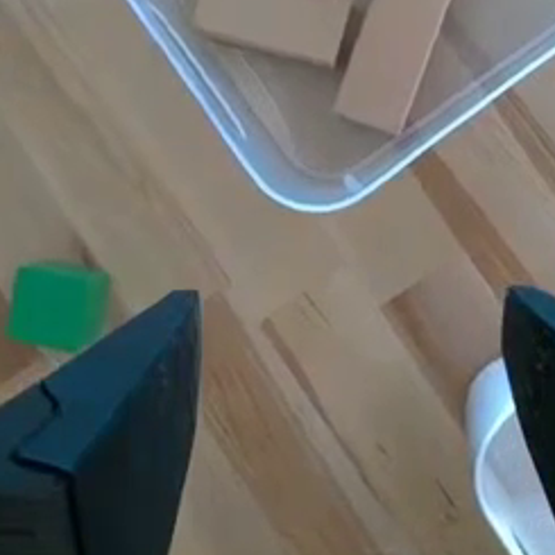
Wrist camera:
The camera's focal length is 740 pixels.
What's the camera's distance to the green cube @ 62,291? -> 12 in
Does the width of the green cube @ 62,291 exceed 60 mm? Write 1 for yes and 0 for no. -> 0
